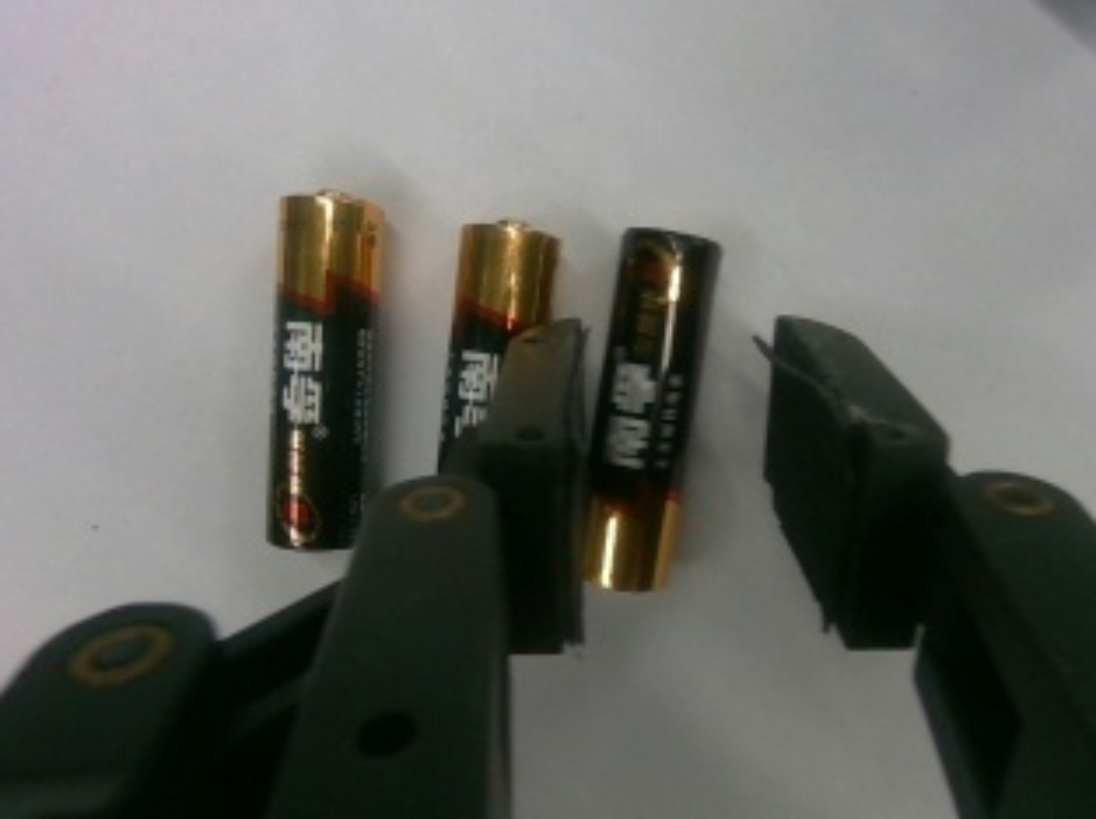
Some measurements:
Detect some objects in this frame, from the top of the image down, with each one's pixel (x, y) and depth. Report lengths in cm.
- black and gold battery: [330, 264]; 10.3 cm
- black and gold battery: [505, 267]; 10.2 cm
- black and gold battery: [649, 386]; 10.2 cm

